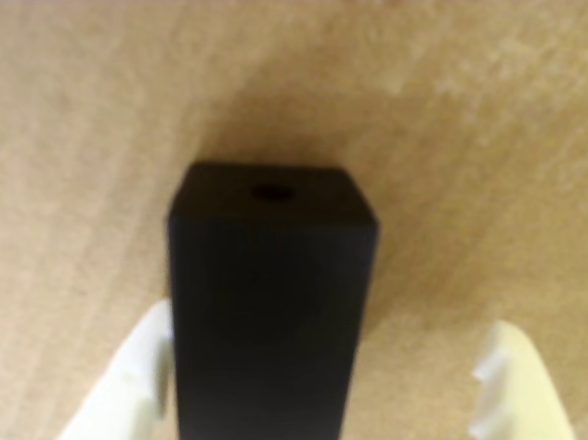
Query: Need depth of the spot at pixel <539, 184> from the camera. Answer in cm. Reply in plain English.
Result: The range from the camera to the spot at pixel <539, 184> is 11.4cm.
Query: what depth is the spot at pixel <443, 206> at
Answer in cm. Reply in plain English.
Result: In camera coordinates, the spot at pixel <443, 206> has a depth of 11.3cm.
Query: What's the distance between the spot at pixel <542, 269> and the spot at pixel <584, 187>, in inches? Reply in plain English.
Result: The estimated distance from the spot at pixel <584, 187> to the spot at pixel <542, 269> is 0.6in.
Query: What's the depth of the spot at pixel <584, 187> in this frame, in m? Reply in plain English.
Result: The spot at pixel <584, 187> has a depth from the camera of 0.115m.
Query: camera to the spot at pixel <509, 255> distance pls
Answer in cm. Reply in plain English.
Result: Along the camera's viewing axis, the spot at pixel <509, 255> is 12.0cm out.
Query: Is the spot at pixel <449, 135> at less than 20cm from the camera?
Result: Yes.
